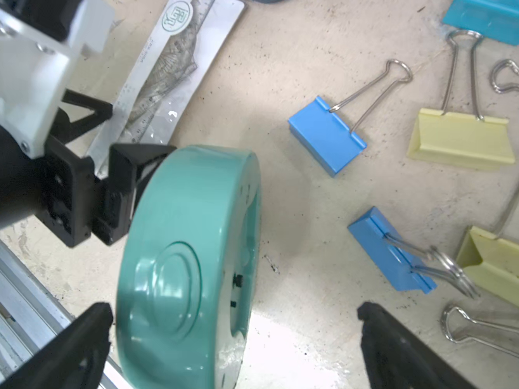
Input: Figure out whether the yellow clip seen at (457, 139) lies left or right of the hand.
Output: Right.
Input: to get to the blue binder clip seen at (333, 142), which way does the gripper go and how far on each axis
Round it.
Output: 3 inches to the right, 1 inch up and 5 inches forward.
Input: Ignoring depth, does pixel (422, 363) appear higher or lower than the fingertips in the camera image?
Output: Pixel (422, 363) is lower in the camera image.
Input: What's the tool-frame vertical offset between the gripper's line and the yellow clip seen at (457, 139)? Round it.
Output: 1 inch up.
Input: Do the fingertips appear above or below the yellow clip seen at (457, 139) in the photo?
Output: In the photo, the fingertips are below the yellow clip seen at (457, 139).
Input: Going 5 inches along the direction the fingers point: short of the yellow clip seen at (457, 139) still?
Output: No.
